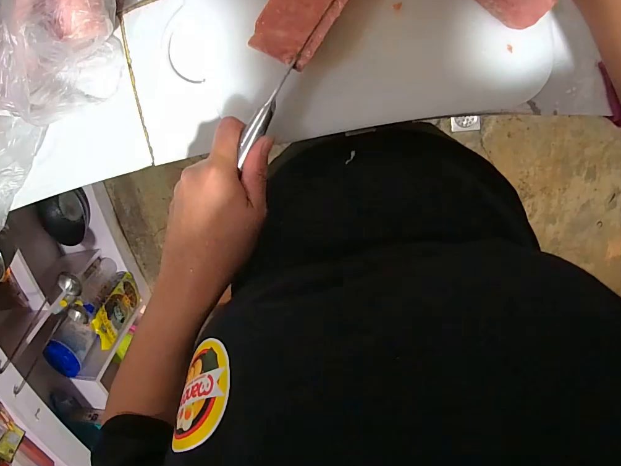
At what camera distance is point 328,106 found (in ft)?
0.94

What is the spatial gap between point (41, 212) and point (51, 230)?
0.273 ft

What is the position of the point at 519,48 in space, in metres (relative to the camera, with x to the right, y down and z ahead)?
(0.160, -0.150, 0.242)

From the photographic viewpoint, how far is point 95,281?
52.42 inches

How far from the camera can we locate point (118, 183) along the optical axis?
1368 millimetres

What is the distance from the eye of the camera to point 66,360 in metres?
1.05

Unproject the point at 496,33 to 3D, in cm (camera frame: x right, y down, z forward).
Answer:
(13.8, -15.7, 23.8)

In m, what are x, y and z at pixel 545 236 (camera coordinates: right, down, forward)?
(0.911, 0.006, 1.277)

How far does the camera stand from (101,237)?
1355mm

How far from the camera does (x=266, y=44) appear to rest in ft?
0.74

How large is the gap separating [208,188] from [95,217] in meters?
1.32

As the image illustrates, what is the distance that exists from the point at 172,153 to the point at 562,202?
4.535 ft

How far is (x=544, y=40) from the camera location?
0.23 m

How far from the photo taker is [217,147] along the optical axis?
0.856ft

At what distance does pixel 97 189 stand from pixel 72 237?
0.21 meters

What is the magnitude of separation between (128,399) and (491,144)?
4.011 feet

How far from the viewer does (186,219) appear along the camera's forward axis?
260 mm
